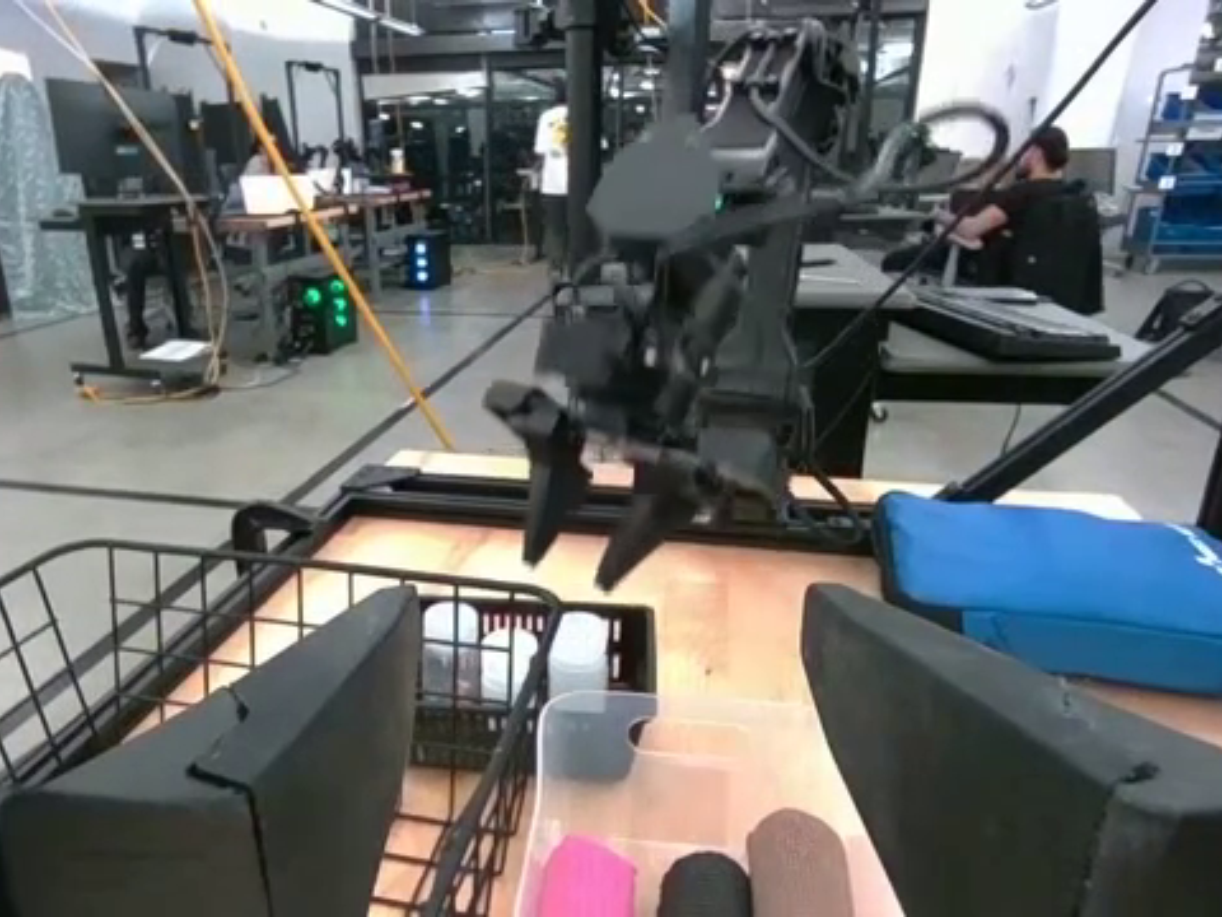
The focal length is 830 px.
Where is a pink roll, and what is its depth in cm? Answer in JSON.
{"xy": [586, 869], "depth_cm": 32.9}
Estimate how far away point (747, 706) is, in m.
0.380
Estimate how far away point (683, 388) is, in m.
0.415
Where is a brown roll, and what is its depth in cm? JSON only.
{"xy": [795, 849], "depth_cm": 32.9}
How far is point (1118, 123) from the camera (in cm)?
471.5
